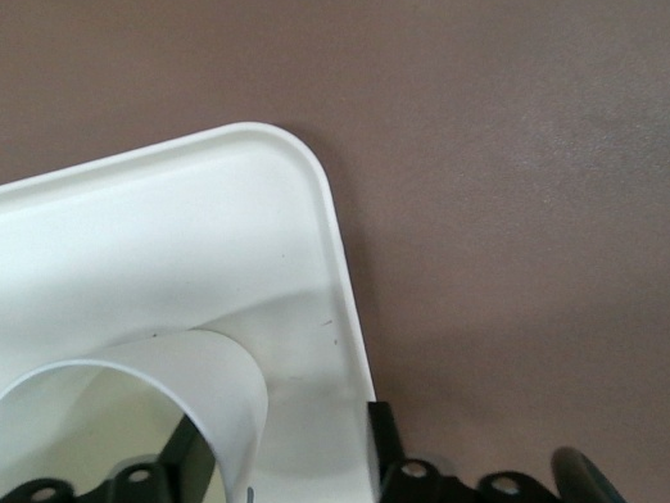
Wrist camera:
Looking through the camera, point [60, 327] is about 21.7 cm away.
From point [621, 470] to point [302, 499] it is 12.9 cm.
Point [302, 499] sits 21.0 cm from the camera.
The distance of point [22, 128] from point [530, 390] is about 24.7 cm.
